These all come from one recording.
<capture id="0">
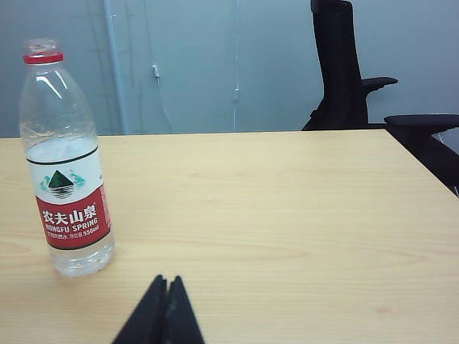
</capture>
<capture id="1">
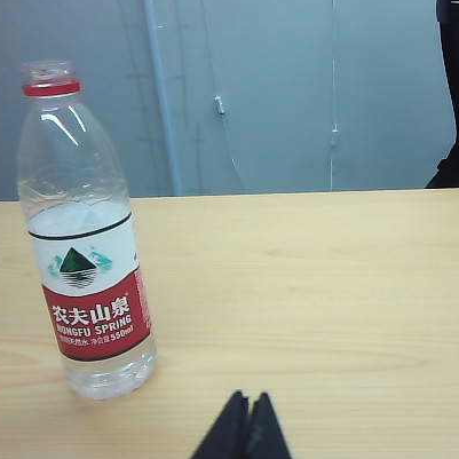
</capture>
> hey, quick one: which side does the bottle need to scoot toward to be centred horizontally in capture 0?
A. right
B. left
A
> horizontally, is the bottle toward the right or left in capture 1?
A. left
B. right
A
